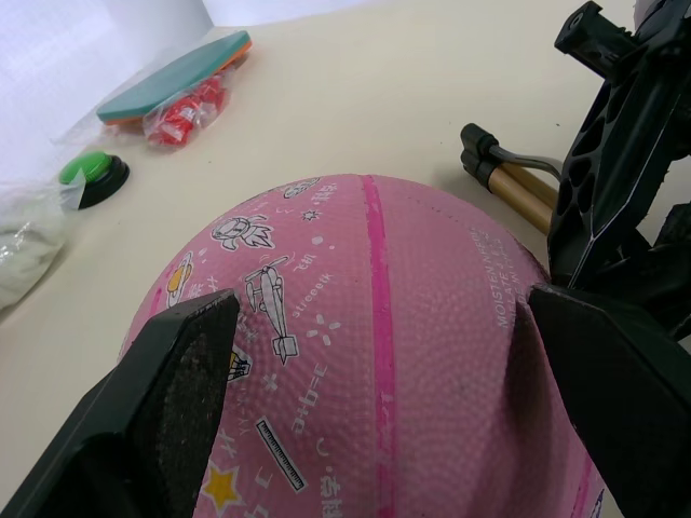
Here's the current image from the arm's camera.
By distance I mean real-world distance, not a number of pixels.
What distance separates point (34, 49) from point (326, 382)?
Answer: 32.4in
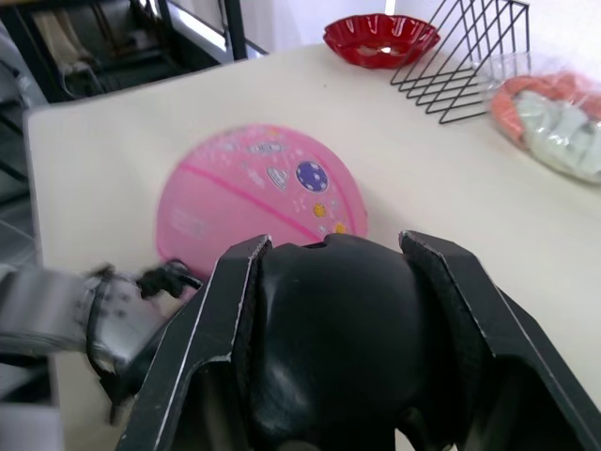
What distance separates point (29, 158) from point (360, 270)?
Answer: 26.5in
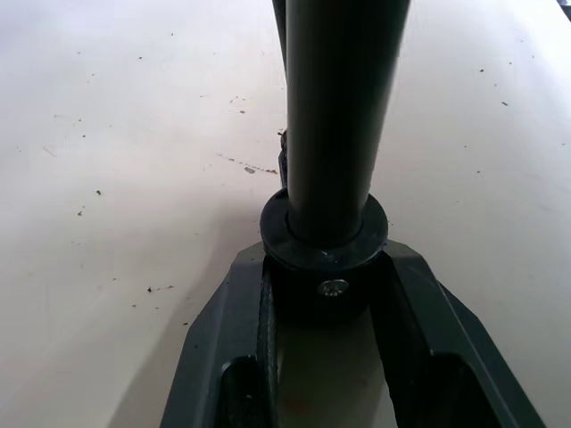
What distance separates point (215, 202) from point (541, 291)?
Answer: 4.3in
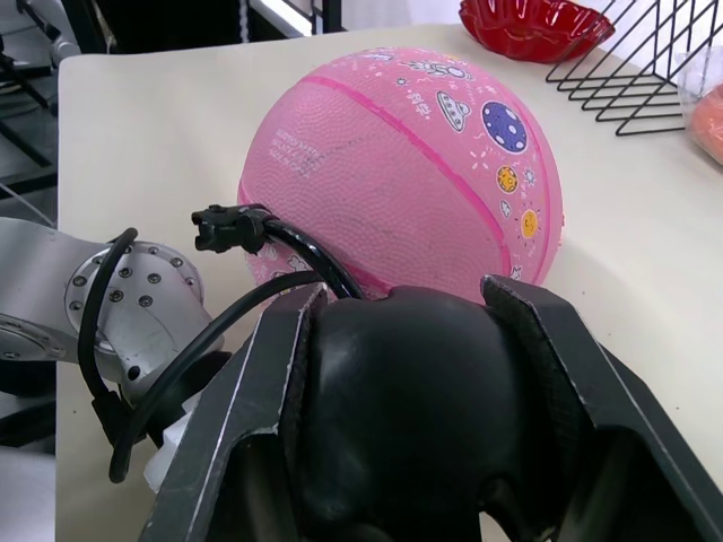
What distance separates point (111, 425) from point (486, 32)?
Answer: 27.3in
